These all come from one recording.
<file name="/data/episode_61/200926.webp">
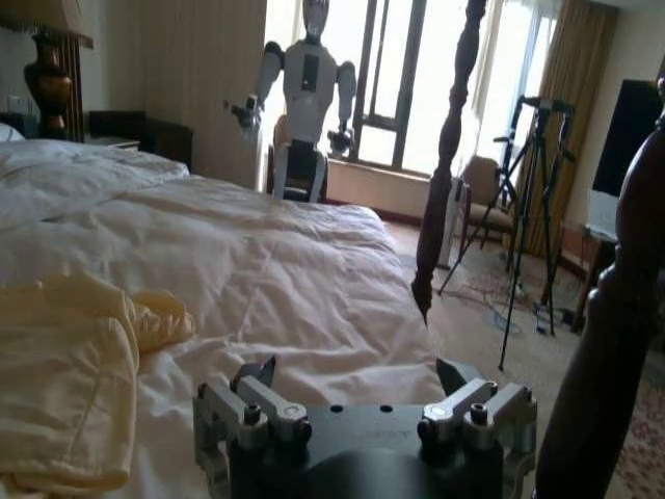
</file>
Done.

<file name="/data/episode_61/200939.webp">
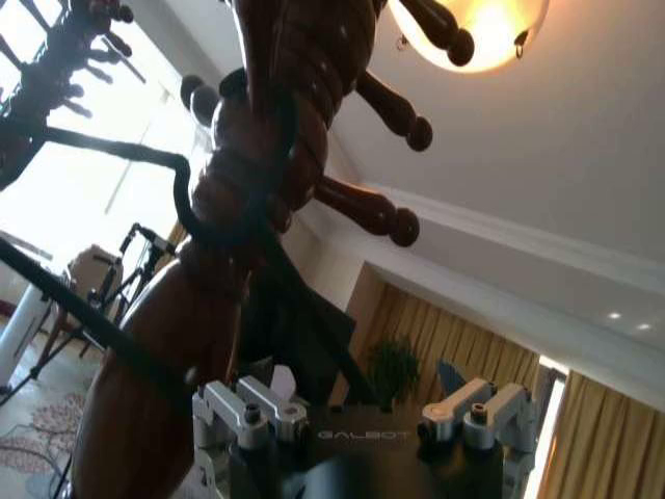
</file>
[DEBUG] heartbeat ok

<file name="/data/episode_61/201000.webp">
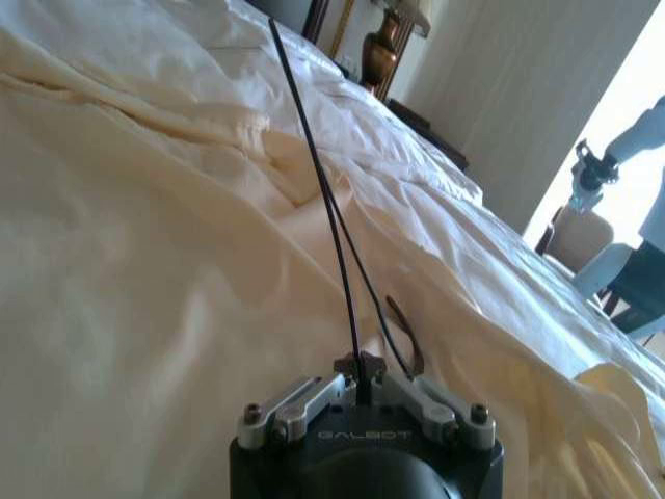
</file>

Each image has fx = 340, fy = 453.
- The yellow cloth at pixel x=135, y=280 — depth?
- About 0.20 m.
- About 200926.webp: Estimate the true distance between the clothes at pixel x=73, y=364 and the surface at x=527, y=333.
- My estimate is 2.41 m.
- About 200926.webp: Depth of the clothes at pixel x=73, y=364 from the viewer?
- I'd estimate 0.44 m.
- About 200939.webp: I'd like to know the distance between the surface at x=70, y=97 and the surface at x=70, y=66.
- roughly 0.06 m
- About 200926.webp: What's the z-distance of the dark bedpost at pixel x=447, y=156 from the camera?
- About 1.26 m.
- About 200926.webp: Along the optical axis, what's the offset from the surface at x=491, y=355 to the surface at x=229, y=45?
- The surface at x=229, y=45 sits 1.36 m further back.
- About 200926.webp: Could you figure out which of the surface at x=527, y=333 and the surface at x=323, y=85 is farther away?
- The surface at x=527, y=333 is the farther one.
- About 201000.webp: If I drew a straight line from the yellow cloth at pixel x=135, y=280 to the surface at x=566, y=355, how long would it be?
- Looks like 0.54 m.
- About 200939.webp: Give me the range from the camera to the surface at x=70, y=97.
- Roughly 0.84 m from the viewpoint.
